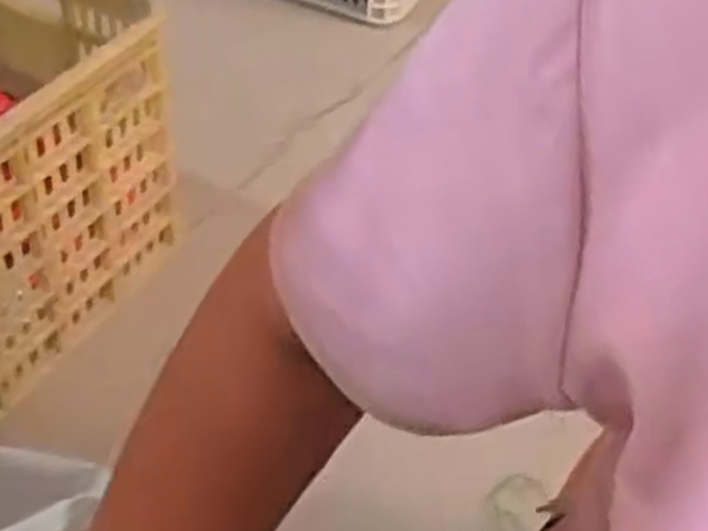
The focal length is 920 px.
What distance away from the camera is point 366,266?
281mm

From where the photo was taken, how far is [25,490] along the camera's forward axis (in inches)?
22.96

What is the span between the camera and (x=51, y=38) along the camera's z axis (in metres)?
1.063

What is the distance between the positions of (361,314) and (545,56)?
0.399 ft

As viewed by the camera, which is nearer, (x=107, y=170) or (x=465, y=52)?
(x=465, y=52)

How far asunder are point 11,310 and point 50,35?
32.4cm

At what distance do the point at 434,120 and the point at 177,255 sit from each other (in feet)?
3.070

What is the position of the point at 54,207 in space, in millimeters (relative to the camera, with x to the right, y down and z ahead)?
(-294, -60, 922)

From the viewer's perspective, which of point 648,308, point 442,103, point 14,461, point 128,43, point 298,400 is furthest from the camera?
point 128,43

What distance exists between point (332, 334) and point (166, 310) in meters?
0.873

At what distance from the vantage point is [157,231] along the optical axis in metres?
1.107

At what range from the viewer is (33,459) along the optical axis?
1.933ft

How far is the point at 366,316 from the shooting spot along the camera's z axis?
0.298 metres

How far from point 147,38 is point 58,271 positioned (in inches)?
10.20

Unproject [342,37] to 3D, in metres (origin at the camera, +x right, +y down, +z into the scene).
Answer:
(-0.020, -0.405, 1.603)

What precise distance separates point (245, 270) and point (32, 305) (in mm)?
656

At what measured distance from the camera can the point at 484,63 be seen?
22.7cm

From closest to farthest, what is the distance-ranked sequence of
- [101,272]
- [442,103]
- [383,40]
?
1. [442,103]
2. [101,272]
3. [383,40]

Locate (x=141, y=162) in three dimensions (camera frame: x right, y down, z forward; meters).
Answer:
(-0.232, -0.116, 1.019)

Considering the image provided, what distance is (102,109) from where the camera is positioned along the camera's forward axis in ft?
3.018

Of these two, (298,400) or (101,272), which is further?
(101,272)

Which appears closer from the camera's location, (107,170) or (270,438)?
(270,438)

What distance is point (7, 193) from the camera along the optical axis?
0.846m
